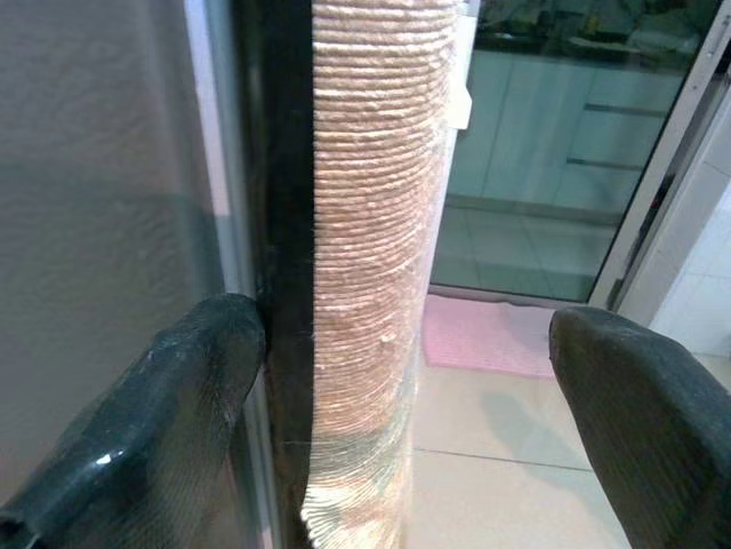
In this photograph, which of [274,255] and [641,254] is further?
[641,254]

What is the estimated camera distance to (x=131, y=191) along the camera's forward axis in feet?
0.291

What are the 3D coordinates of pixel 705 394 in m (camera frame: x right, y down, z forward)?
(0.046, 0.016, 0.063)

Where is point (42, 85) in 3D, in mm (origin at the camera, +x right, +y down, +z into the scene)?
(-56, -33, 79)

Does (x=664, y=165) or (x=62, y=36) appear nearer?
(x=62, y=36)

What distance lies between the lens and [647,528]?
0.222 feet

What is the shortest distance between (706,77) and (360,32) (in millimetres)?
1257

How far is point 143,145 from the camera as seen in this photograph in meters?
0.084

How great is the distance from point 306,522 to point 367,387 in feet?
0.159

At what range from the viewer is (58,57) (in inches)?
3.05

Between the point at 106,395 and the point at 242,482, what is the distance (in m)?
0.075

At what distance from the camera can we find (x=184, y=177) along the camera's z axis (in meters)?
0.087

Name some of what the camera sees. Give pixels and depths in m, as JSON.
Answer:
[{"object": "beige woven cloth", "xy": [367, 229], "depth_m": 0.083}]

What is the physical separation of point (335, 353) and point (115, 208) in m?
0.052

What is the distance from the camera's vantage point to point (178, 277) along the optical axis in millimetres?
101

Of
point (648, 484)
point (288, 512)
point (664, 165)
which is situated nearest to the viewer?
point (648, 484)

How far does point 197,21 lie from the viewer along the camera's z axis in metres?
0.070

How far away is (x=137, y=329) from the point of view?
0.107 m
